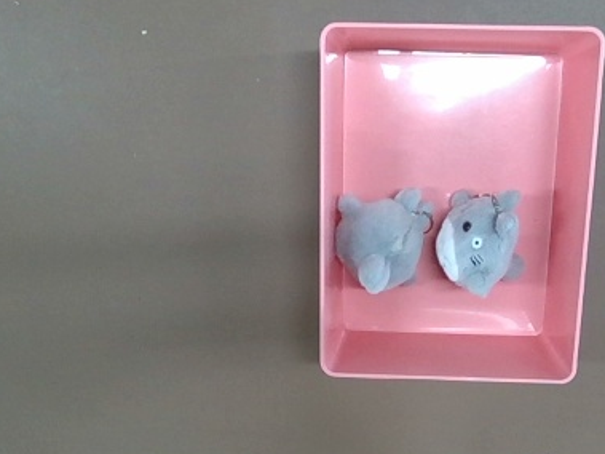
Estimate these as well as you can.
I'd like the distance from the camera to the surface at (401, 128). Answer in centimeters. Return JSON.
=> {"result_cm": 62.7}
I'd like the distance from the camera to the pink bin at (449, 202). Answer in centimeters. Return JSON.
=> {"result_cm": 63.1}
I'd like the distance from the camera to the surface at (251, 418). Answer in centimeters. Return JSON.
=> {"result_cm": 71.7}
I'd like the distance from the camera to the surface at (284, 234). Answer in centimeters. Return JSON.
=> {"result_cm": 66.9}
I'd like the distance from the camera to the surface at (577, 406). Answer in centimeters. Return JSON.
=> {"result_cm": 65.1}
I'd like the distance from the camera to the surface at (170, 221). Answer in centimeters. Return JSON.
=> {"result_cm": 68.7}
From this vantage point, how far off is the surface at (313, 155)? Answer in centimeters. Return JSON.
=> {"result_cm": 64.8}
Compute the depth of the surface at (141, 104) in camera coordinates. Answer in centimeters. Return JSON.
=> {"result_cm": 66.8}
